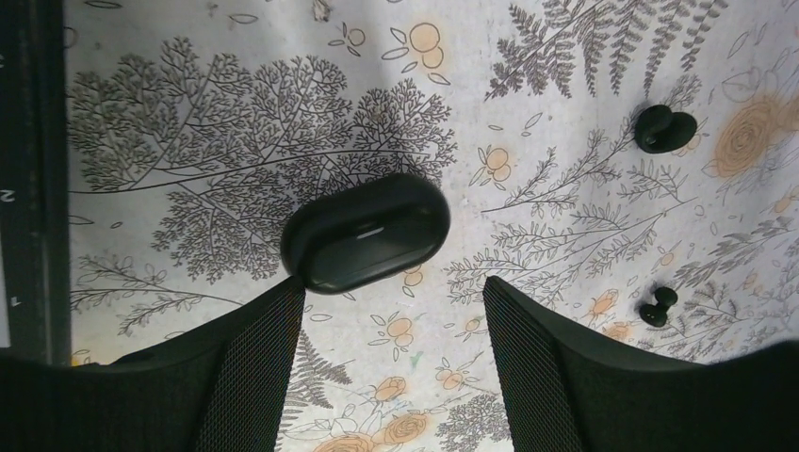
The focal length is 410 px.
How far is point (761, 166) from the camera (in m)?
0.234
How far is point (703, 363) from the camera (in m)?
0.328
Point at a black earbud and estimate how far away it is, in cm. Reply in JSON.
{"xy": [664, 127], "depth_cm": 18.4}
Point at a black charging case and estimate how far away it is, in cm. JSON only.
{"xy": [362, 234], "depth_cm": 14.3}
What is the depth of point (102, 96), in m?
0.122
